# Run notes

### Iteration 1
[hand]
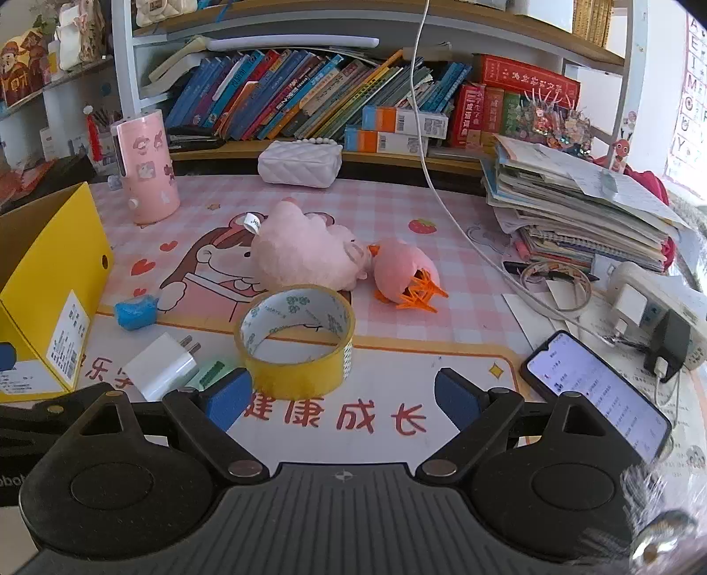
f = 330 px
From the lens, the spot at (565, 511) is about 3.7 centimeters away.
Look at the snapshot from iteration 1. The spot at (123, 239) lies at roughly 40.0 centimeters from the camera.

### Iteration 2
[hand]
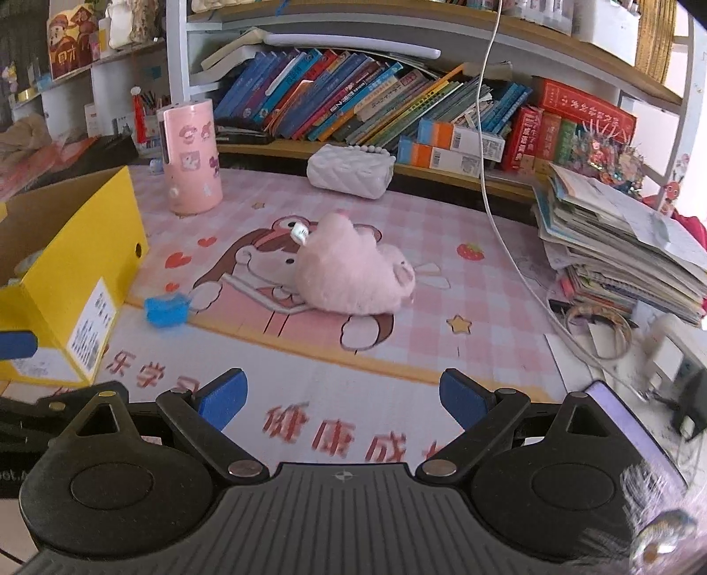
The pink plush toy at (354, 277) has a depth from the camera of 26.6 centimeters.
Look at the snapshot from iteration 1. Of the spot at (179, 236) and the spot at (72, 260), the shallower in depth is the spot at (72, 260).
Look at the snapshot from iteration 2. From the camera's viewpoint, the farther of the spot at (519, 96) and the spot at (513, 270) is the spot at (519, 96).

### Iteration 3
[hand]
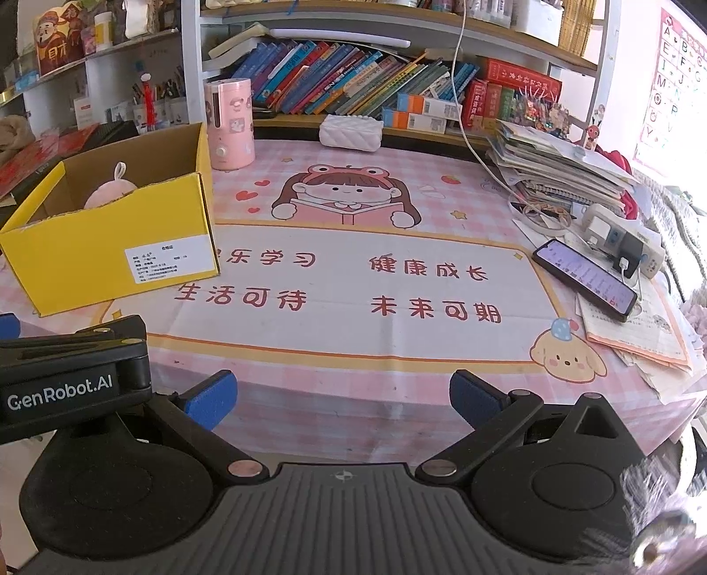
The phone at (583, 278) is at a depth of 34.6 centimeters.
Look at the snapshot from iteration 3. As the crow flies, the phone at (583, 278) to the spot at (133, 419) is 46.4 centimeters.
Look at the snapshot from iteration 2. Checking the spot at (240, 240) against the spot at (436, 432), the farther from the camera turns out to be the spot at (240, 240).
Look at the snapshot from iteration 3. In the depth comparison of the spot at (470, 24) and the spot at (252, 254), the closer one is the spot at (252, 254).
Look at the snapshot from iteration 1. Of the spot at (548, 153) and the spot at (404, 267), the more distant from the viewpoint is the spot at (548, 153).
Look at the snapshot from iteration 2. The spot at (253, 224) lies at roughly 42.4 centimeters from the camera.
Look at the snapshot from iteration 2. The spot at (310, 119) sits 57.4 centimeters from the camera.
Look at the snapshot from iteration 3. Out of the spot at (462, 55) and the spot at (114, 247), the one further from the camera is the spot at (462, 55).
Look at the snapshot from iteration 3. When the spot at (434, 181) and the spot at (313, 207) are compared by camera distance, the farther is the spot at (434, 181).
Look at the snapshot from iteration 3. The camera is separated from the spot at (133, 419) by 7.3 centimeters.
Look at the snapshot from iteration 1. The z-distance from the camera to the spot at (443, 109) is 51.4 centimeters.
